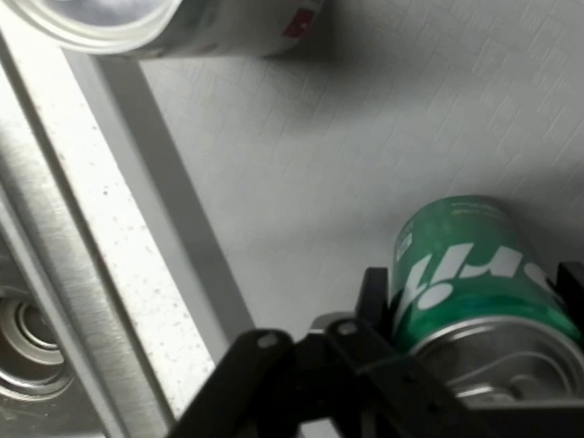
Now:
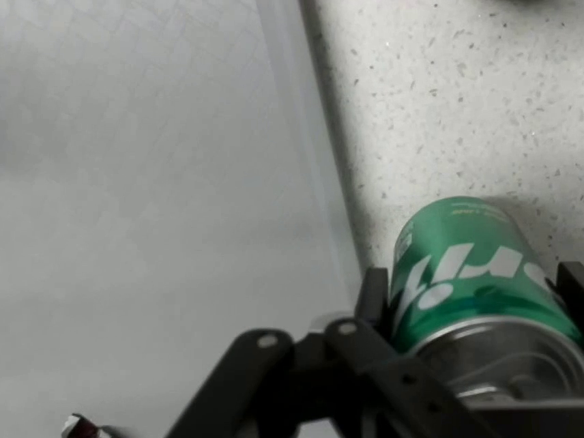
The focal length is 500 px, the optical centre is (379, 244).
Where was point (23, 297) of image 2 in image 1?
hidden
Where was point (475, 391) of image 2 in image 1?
moved
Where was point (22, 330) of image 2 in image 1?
hidden
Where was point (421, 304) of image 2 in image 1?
moved
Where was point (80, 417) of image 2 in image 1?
hidden
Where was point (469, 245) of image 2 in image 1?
moved
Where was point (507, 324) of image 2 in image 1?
moved
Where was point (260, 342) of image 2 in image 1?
on the gripper
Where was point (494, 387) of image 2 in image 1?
moved
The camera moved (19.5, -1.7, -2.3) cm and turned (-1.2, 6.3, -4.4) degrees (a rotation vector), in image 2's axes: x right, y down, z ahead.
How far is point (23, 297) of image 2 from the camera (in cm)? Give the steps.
Same point in image 1: hidden, so can't triangulate
Estimated depth: about 25.0 cm
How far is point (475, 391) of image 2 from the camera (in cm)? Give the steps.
Same point in image 1: it moved, so can't triangulate
Estimated depth: about 12.3 cm
